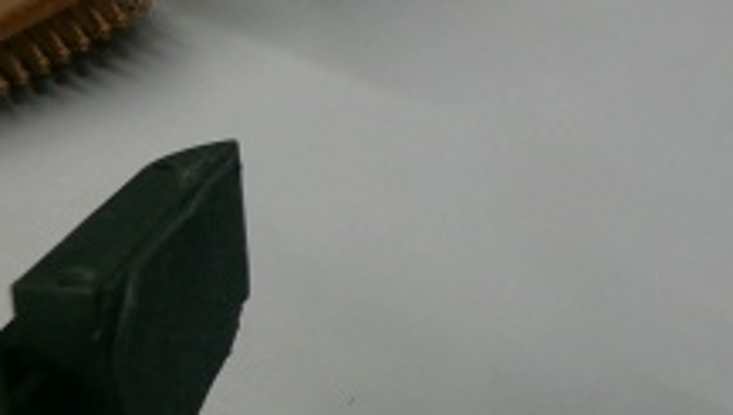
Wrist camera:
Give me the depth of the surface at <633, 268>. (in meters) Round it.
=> 0.19 m.
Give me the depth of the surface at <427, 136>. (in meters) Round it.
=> 0.23 m.
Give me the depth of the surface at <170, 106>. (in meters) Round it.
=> 0.26 m.
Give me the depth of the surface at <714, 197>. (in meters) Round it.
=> 0.20 m.
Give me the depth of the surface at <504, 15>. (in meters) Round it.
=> 0.27 m.
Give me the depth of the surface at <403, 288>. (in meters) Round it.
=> 0.20 m.
